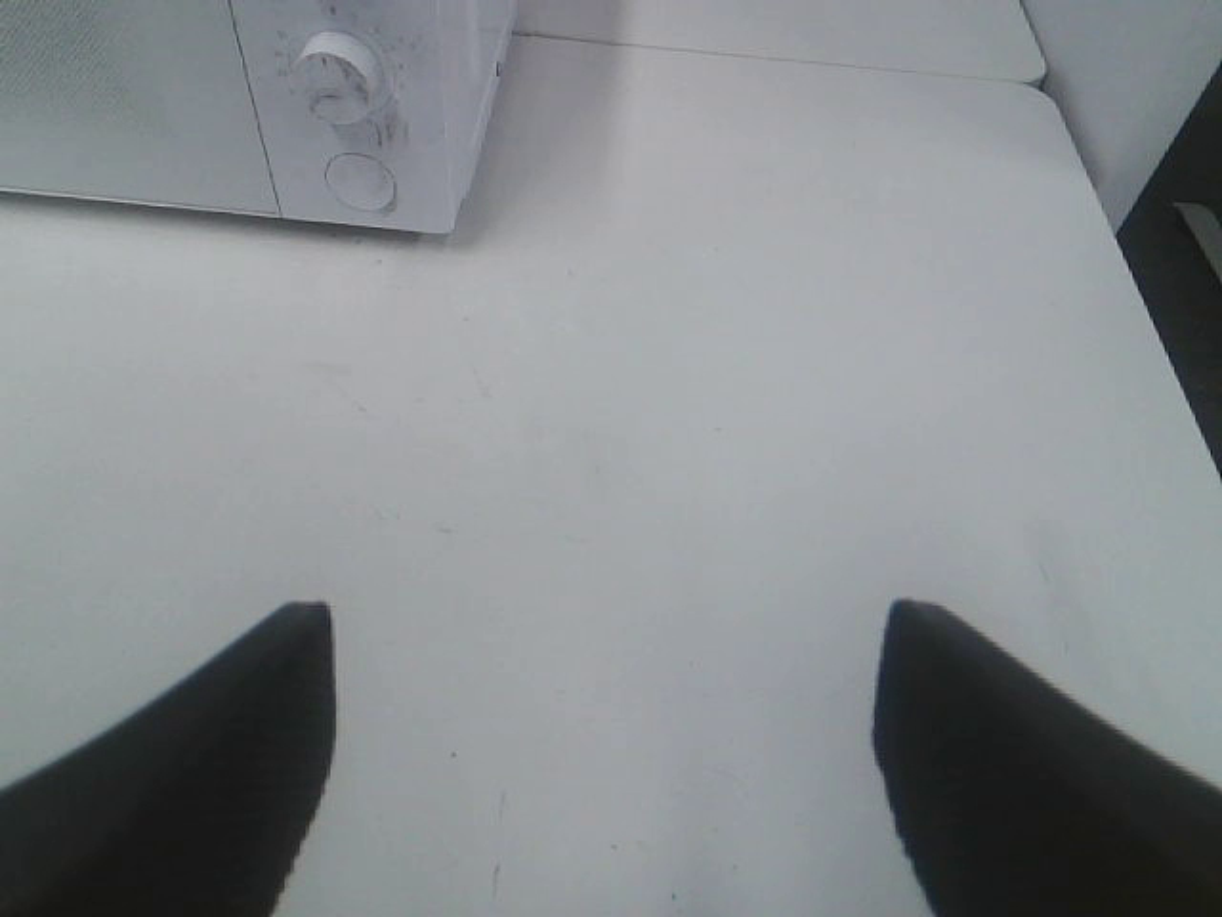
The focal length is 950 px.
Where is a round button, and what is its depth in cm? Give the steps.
Pixel: (358, 180)
Edges: (324, 175), (395, 189)
Apparent span = √((395 - 324)² + (189 - 175)²) = 72 px
Real span ≈ 3.6 cm
Depth = focal length × real span / apparent span = 950 × 3.6 / 72 = 47.5 cm
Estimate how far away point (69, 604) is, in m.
0.385
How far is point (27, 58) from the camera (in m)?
0.452
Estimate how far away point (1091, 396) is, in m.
0.499
